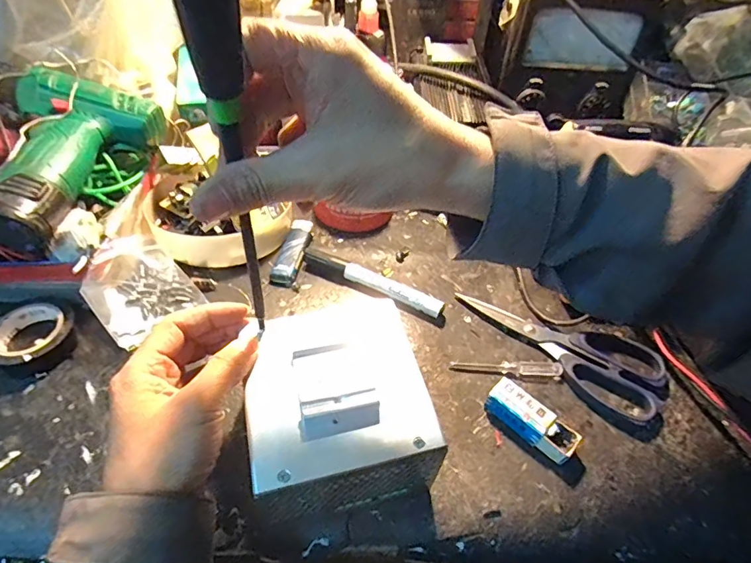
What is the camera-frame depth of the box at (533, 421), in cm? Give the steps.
Opposite edges: (490, 390), (573, 454)
Real span across the line of sight: about 7.8 cm
Span in pixels = sqrt((573 - 490)^2 + (454 - 390)^2) = 105 px
Focal length: about 460 px
Distance from the camera = focal length * real span / span in pixels = 460 * 7.8 / 105 = 34.2 cm
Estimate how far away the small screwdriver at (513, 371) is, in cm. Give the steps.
Opposite edges: (449, 364), (563, 371)
Real span across the line of sight: about 9.4 cm
Span in pixels = sqrt((563 - 449)^2 + (371 - 364)^2) = 114 px
Distance from the camera = focal length * real span / span in pixels = 460 * 9.4 / 114 = 37.9 cm
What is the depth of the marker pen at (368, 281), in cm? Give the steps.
Opposite edges: (305, 252), (443, 312)
Real span across the line of sight: about 13.9 cm
Span in pixels = sqrt((443 - 305)^2 + (312 - 252)^2) = 150 px
Distance from the camera = focal length * real span / span in pixels = 460 * 13.9 / 150 = 42.6 cm
